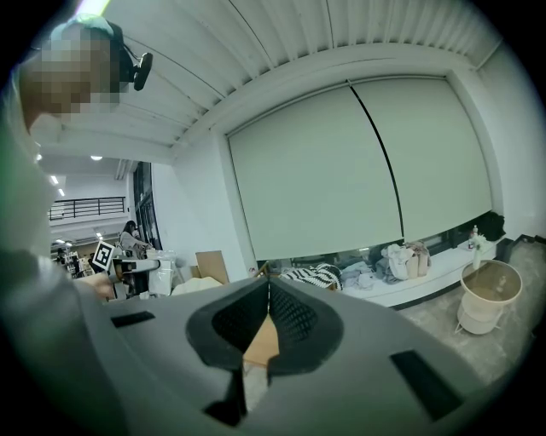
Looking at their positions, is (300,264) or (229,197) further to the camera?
(300,264)

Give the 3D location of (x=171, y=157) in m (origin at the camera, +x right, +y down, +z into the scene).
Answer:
(-1.781, -1.065, 1.886)

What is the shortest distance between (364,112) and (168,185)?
3.278 metres

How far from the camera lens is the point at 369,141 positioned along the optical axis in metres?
1.002

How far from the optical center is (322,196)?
126.3 centimetres

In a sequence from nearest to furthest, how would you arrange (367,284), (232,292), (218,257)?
1. (232,292)
2. (367,284)
3. (218,257)

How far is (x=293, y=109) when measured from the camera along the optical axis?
1266 millimetres

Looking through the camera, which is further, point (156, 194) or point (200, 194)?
point (156, 194)

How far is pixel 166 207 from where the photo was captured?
224.1 centimetres

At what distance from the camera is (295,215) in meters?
1.396

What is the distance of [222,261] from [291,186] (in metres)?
1.338

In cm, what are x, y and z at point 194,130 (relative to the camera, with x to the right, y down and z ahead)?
(-112.9, -127.7, 156.4)

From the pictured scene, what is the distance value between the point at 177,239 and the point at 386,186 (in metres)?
3.208

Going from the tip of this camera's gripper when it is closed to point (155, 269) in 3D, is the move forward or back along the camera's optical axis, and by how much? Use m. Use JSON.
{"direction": "forward", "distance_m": 0.164}

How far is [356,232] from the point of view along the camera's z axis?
1157 mm

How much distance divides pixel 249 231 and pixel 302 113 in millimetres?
1580

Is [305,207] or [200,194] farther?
[200,194]

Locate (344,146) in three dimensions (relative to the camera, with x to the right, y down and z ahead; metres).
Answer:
(0.746, -0.700, 1.114)

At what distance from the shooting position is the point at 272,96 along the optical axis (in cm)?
121.0

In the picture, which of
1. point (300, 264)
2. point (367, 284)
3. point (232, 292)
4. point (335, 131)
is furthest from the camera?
point (300, 264)

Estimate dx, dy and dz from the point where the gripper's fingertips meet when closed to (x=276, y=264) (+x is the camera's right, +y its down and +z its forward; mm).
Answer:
(111, 748, 1940)

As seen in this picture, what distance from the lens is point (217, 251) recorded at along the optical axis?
167.5 centimetres

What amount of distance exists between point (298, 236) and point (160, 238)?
3.184m

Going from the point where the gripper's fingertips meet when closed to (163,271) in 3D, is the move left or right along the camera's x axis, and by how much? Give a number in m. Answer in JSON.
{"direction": "left", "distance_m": 0.290}

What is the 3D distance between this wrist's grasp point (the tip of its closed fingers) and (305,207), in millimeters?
1303

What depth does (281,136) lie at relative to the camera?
4.474 ft

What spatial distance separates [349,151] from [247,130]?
1.277 metres
